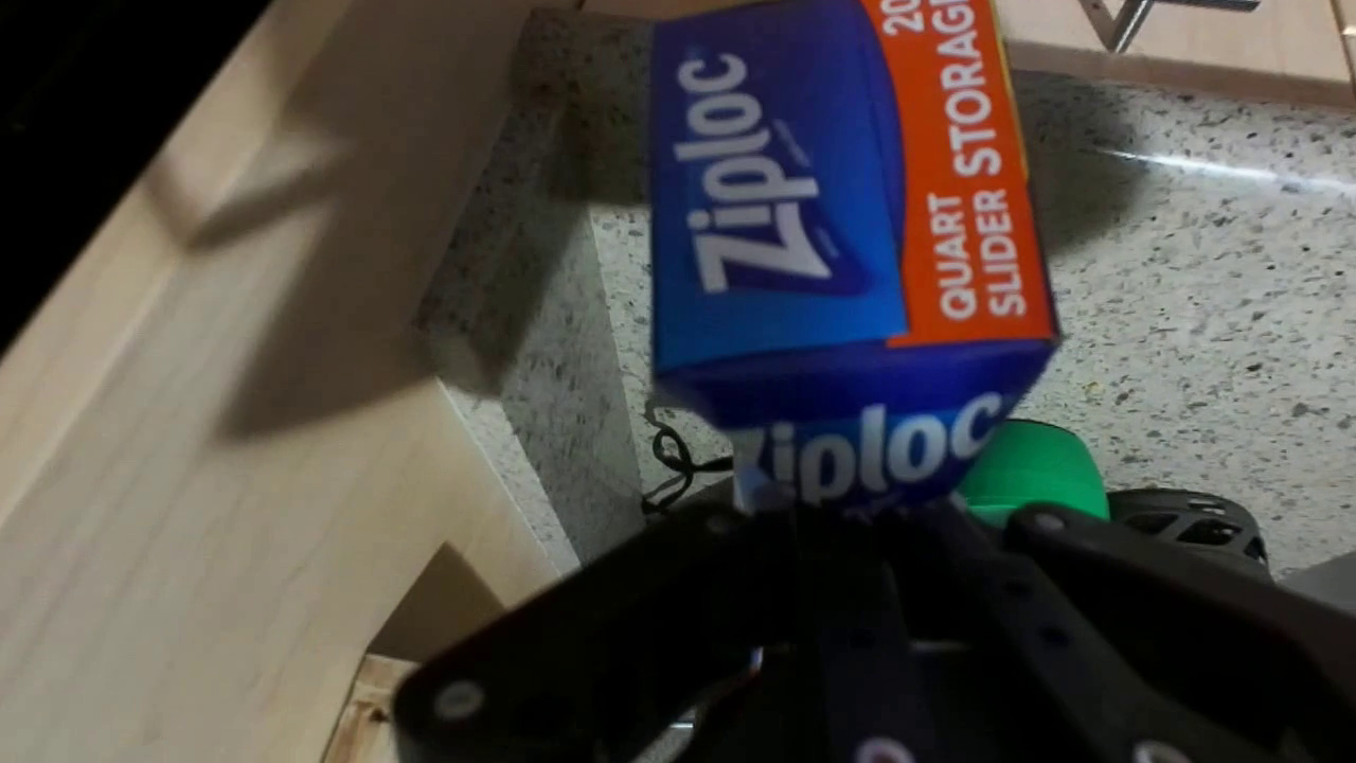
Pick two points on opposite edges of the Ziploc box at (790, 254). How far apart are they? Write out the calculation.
Physical size ≈ 4.8 cm
Endpoints: (654, 257), (1040, 250)
Apparent size = sqrt((1040 - 654)^2 + (257 - 250)^2) = 386 px
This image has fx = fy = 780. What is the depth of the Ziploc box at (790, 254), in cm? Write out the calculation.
Distance from the camera = focal length * physical size / apparent size = 780 * 4.8 / 386 = 9.7 cm
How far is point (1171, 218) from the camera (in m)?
0.274
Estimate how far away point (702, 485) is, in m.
0.552
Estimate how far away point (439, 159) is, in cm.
23.1
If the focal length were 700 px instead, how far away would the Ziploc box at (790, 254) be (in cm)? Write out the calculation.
Distance from the camera = focal length * physical size / apparent size = 700 * 4.8 / 386 = 8.7 cm
